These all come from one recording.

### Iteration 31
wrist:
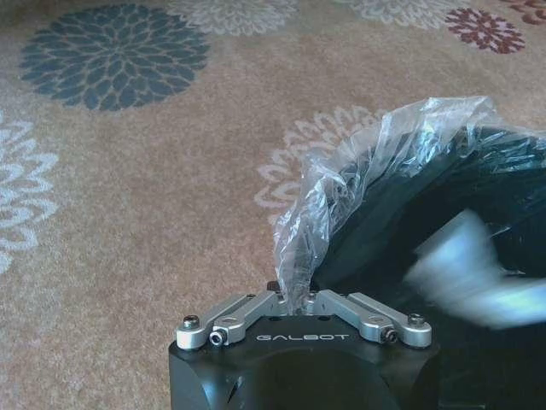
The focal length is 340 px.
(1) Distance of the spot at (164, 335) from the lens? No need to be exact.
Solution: It's roughly 42 centimeters from the lens.
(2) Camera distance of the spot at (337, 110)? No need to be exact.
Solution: Roughly 67 centimeters from the viewpoint.
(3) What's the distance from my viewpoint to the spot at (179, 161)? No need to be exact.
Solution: Close to 57 centimeters.

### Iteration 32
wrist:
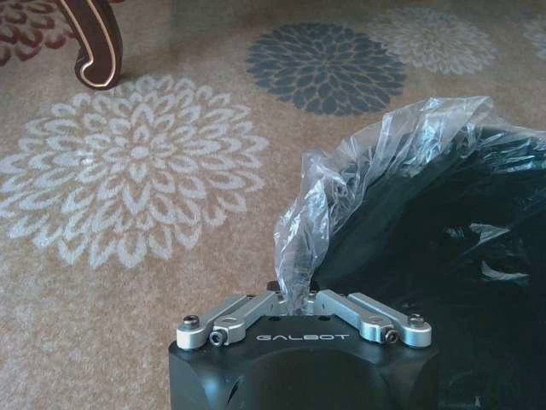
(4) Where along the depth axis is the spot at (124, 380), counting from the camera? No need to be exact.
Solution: About 39 centimeters.
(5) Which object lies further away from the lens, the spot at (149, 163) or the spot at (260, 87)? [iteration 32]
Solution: It would be the spot at (260, 87).
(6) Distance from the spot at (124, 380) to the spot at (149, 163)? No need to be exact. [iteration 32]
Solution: I get 34 centimeters.

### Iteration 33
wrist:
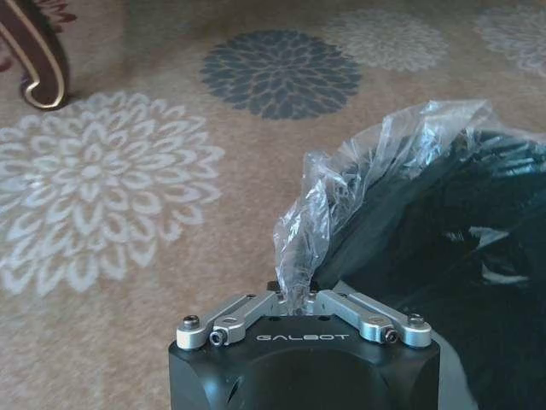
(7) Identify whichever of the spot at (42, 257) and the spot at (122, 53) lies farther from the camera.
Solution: Looks like the spot at (122, 53).
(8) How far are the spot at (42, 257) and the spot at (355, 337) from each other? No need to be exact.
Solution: ~50 centimeters
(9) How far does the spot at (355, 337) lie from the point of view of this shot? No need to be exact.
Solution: It's 12 centimeters away.
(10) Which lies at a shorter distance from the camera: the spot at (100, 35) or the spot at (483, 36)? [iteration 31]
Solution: The spot at (100, 35), I think.
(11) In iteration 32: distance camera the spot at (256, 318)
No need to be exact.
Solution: I'd say 15 centimeters.

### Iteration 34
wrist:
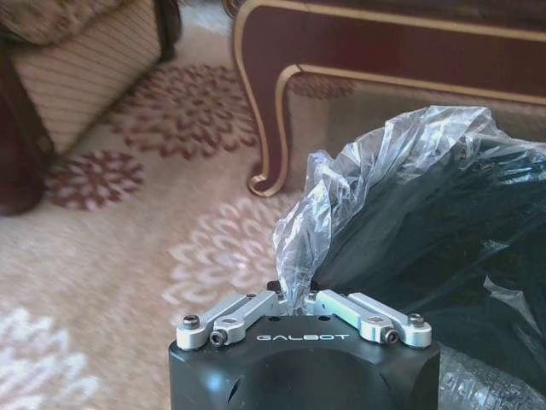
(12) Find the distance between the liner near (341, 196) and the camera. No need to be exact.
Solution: Close to 18 centimeters.

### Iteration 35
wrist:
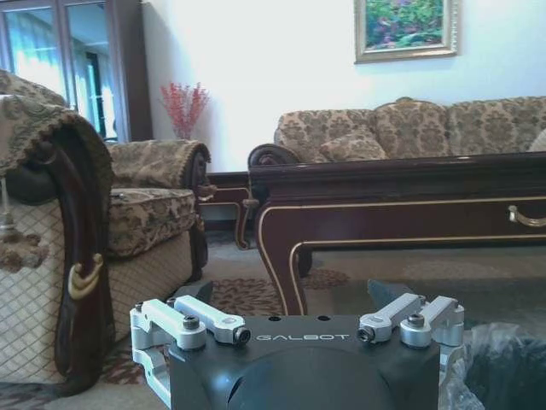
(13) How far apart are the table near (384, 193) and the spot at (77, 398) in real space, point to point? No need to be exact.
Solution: Estimated: 86 centimeters.
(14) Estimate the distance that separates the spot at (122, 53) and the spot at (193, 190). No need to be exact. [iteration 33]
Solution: I get 47 centimeters.
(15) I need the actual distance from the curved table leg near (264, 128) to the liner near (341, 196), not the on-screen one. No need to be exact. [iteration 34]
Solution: I'd say 51 centimeters.
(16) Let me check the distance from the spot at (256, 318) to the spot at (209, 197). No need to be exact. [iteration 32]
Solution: I'd say 42 centimeters.
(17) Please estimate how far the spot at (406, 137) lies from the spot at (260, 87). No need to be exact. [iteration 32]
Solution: That's roughly 58 centimeters.
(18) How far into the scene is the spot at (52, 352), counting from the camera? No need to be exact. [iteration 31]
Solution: The spot at (52, 352) sits about 40 centimeters away.
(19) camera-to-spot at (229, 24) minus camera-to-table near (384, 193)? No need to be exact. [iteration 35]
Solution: The spot at (229, 24) is farther by 197 centimeters.
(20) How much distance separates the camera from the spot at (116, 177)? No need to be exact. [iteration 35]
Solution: Somewhere near 143 centimeters.
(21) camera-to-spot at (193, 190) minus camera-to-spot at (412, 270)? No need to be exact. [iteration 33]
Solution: Just about 34 centimeters.
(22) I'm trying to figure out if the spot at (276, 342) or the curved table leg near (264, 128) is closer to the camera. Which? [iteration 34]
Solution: The spot at (276, 342) is nearer.
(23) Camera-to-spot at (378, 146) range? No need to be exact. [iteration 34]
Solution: The spot at (378, 146) sits about 19 centimeters away.
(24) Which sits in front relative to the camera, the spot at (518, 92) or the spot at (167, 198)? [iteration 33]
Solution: The spot at (167, 198) is closer.
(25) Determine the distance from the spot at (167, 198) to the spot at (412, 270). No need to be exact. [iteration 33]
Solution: My estimate is 42 centimeters.
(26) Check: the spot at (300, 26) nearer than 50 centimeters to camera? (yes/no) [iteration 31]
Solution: no
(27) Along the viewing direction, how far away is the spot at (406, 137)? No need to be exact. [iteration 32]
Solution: 19 centimeters, roughly.
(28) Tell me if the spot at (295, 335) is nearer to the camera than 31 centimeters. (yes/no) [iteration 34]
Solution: yes
